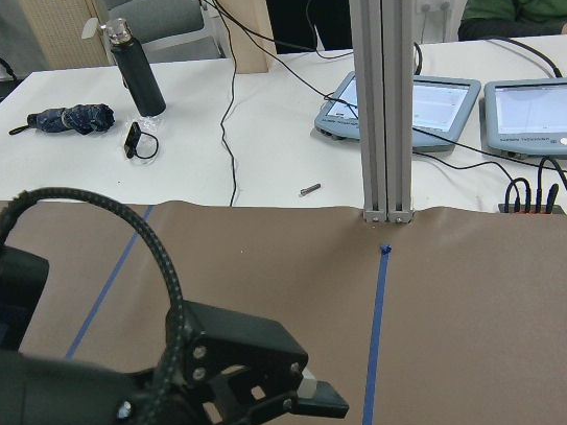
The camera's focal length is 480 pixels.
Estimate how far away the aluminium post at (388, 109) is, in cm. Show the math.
Real size ~ 6.1 cm
Edges: (358, 109), (412, 109)
Size in the image = 412 - 358 = 54 px
Distance = focal length * real size / size in the image = 480 * 6.1 / 54 = 54.2 cm
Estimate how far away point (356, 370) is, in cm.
55.8
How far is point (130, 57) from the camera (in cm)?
111.5
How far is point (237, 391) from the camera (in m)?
0.24
